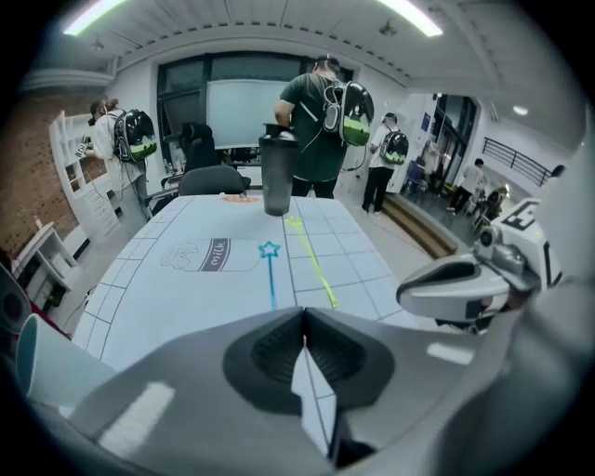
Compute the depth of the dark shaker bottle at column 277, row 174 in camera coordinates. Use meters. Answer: 0.297 m.
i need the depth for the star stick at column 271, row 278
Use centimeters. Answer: 21.4 cm.
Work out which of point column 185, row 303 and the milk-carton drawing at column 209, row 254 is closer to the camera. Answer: Point column 185, row 303.
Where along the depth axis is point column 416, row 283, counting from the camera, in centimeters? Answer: 10.6 cm.
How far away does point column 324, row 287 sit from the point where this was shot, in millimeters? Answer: 212 mm.
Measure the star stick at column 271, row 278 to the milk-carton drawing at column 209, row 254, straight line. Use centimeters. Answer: 12.9 cm.
